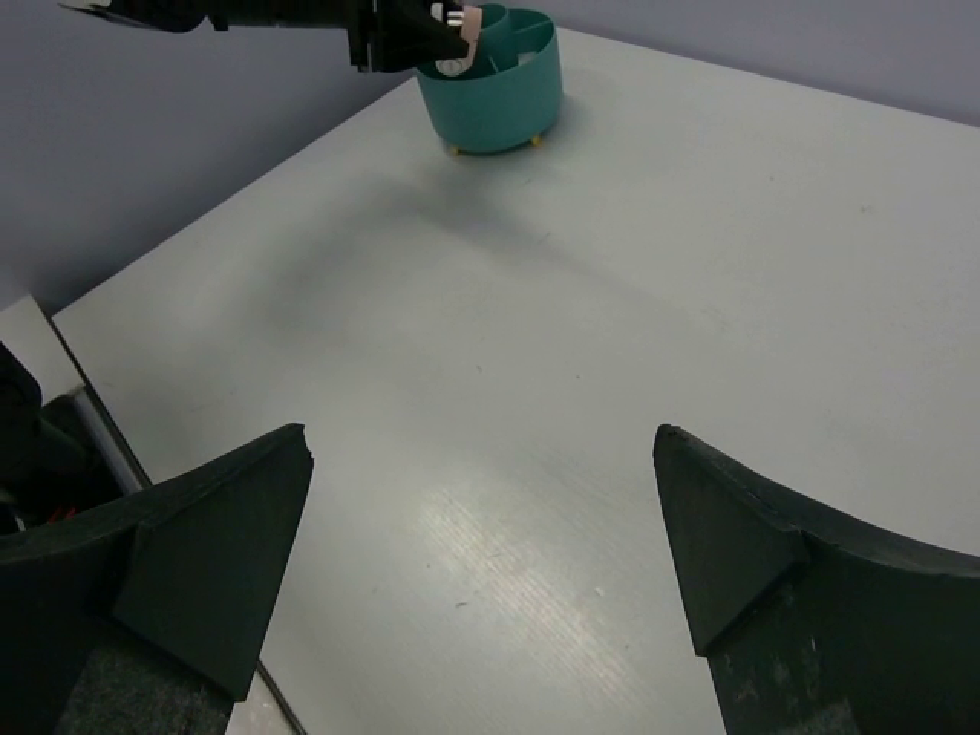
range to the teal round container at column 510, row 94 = 22.2 inches.
